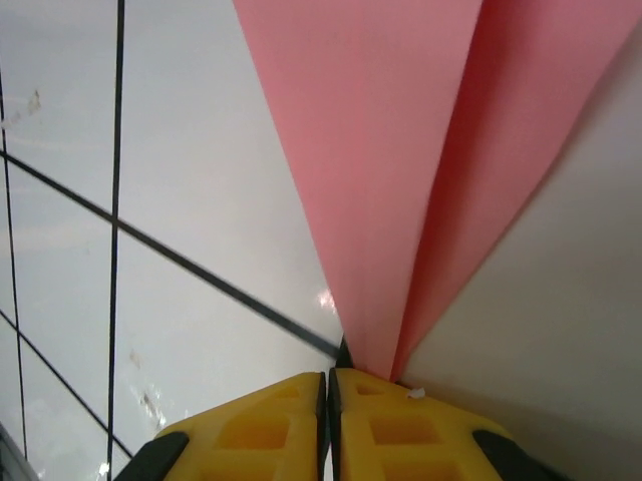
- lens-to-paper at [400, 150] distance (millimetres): 76
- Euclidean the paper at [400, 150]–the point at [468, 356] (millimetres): 41
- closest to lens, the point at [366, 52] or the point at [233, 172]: point at [366, 52]
